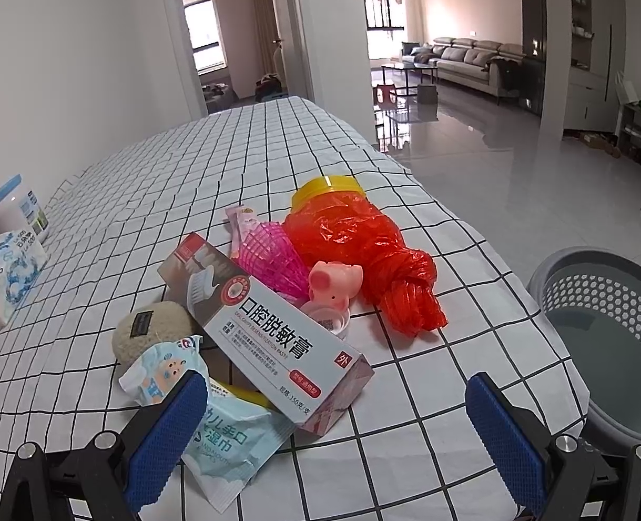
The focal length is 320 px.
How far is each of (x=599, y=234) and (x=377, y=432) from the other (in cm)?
198.7

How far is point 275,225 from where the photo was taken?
0.269 metres

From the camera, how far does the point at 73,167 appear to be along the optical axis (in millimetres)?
863

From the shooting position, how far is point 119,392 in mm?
214

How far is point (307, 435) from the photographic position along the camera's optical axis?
6.91 inches

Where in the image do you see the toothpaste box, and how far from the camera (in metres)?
(278, 336), 0.188 metres

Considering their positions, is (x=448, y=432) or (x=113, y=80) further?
(x=113, y=80)

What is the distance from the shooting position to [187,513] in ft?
0.456

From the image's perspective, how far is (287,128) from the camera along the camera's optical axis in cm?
67.9

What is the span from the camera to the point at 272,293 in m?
0.210

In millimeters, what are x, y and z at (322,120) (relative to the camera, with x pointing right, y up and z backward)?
(1, 324, -697)

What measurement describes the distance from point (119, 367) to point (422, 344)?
0.837 ft

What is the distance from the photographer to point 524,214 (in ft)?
5.128

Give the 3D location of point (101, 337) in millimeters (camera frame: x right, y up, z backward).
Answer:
(-225, -73, -266)

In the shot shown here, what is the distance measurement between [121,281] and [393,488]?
1.151 feet

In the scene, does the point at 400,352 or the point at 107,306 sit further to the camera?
the point at 107,306

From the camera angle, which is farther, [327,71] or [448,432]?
[327,71]

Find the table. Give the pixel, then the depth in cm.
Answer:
(389, 483), 14.5 cm

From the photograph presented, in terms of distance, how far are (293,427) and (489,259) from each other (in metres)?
0.222
